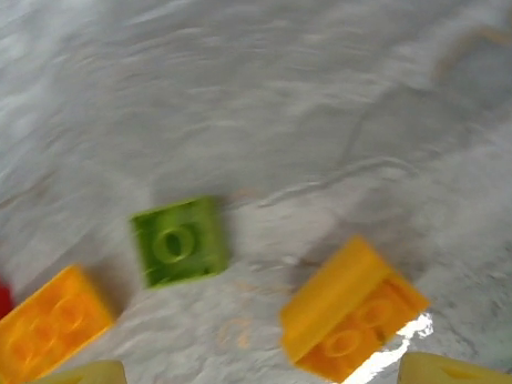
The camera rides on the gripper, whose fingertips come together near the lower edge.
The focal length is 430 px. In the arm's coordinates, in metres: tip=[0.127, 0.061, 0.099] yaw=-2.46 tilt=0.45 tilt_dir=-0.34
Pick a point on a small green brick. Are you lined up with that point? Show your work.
Small green brick: pixel (180, 241)
Going straight down, the gripper lands at: (305, 301)
Error right in the image ≈ -0.050 m
Error up in the image ≈ 0.021 m
Image right, in the arm's axes = (cos(yaw), sin(yaw)) = (cos(-2.46), sin(-2.46)) = (-0.777, -0.630)
Image up, in the arm's axes = (-sin(yaw), cos(yaw)) = (0.630, -0.777)
Move = error right × image right + error up × image up = -0.050 × (-0.777, -0.630) + 0.021 × (0.630, -0.777) = (0.052, 0.015) m
Target = tip + move = (0.127, 0.061) + (0.052, 0.015) = (0.179, 0.076) m
Length of the move = √(0.052² + 0.015²) = 0.054 m
Lined up (within 0.02 m)? 0.054 ≥ 0.02, so no
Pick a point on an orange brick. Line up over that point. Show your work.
Orange brick: pixel (354, 307)
Going straight down, the gripper lands at: (305, 301)
Error right in the image ≈ 0.018 m
Error up in the image ≈ 0.000 m
Image right, in the arm's axes = (cos(yaw), sin(yaw)) = (cos(-2.46), sin(-2.46)) = (-0.777, -0.630)
Image up, in the arm's axes = (-sin(yaw), cos(yaw)) = (0.630, -0.777)
Move = error right × image right + error up × image up = 0.018 × (-0.777, -0.630) + 0.000 × (0.630, -0.777) = (-0.014, -0.011) m
Target = tip + move = (0.127, 0.061) + (-0.014, -0.011) = (0.113, 0.050) m
Length of the move = √((-0.014)² + (-0.011)²) = 0.018 m
Lined up before moving (within 0.02 m)? 0.018 < 0.02, so yes
